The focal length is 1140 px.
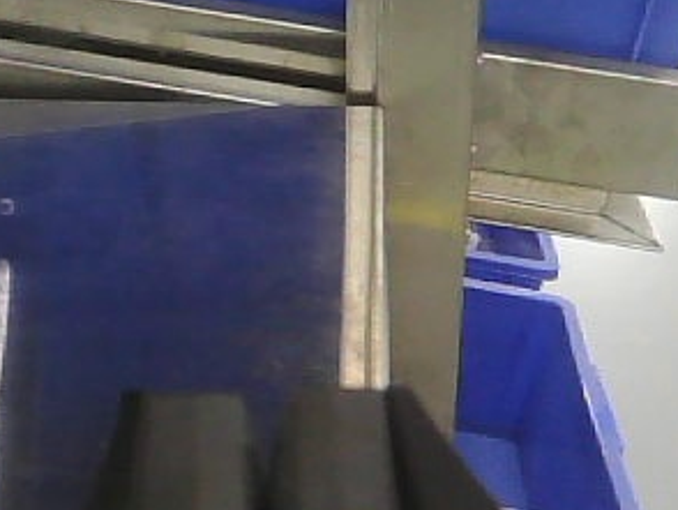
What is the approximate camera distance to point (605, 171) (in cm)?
64.3

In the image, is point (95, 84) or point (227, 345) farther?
point (95, 84)

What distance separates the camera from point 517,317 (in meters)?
1.29

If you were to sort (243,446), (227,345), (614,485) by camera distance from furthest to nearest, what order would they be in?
(614,485) → (227,345) → (243,446)

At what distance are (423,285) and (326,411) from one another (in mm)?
523

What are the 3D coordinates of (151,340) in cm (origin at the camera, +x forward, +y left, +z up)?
(38.0, 6.2, -2.8)

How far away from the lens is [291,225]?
17.97 inches

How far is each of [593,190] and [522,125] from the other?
0.257 ft

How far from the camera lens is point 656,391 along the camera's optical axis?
6.195 feet

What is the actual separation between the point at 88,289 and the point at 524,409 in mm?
997

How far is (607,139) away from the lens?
24.86 inches

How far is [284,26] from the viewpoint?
58.4 cm

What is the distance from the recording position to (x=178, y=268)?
0.42 m

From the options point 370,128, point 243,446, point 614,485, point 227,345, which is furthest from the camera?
point 614,485

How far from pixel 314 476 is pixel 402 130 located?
0.49 metres

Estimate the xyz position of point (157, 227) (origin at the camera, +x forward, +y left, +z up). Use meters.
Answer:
(0.452, 0.072, 0.011)

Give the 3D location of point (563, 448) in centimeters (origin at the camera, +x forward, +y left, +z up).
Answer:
(119.9, -22.7, -19.5)

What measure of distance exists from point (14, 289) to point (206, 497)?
324 mm

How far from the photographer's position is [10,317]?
15.31 inches

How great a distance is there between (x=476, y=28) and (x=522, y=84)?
7.5 centimetres

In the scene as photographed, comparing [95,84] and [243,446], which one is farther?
[95,84]

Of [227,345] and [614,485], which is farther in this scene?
[614,485]

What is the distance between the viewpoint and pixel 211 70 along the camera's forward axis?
1.954 ft
